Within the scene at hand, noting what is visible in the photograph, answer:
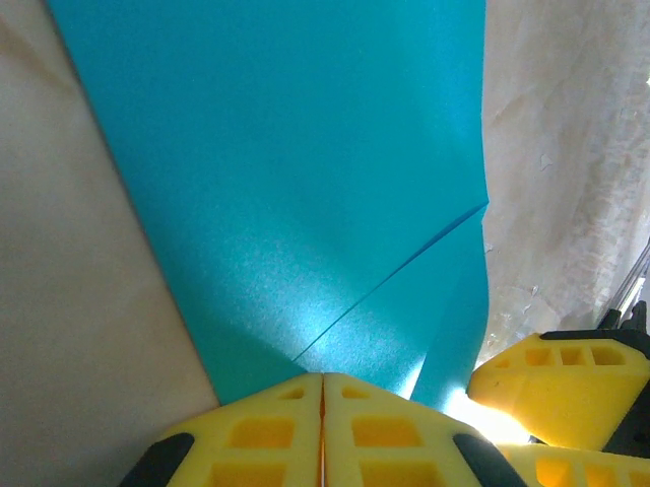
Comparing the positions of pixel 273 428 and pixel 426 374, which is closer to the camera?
pixel 273 428

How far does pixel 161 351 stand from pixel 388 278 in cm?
5.9

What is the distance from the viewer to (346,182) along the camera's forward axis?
0.082 meters

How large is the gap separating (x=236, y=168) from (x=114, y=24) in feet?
0.080

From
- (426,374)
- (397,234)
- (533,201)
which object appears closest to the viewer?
(397,234)

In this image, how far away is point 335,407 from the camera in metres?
0.073

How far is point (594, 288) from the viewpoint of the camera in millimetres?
327

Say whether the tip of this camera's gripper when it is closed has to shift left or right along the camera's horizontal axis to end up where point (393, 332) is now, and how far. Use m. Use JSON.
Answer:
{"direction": "right", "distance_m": 0.020}

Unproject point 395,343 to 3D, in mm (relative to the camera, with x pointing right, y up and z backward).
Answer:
(22, -28, -115)

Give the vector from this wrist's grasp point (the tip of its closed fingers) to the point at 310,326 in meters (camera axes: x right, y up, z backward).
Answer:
(-0.003, 0.017, 0.007)

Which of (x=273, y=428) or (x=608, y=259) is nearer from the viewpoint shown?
(x=273, y=428)

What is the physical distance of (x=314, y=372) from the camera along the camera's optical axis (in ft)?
0.295

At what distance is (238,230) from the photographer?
6.7cm

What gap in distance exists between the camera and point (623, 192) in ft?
0.980

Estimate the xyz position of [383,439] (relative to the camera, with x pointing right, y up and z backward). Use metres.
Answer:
(0.012, -0.036, -0.073)

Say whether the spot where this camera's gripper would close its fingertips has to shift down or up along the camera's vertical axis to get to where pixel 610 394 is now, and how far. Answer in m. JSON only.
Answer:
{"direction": "down", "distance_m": 0.021}

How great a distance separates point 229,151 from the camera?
62 mm

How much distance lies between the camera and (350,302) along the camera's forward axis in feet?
0.312

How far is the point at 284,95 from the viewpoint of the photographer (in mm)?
66

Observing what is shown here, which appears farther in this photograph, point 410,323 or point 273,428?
point 410,323

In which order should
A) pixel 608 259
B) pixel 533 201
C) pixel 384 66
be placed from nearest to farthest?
pixel 384 66 → pixel 533 201 → pixel 608 259

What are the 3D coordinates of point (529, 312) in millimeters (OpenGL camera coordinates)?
(110, -34, -207)

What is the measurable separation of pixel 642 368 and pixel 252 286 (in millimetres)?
152

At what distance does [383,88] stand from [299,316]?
0.050 metres

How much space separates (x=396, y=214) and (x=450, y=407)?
103 millimetres

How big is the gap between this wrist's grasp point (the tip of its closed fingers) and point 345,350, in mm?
12

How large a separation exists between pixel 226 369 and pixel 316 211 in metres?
0.034
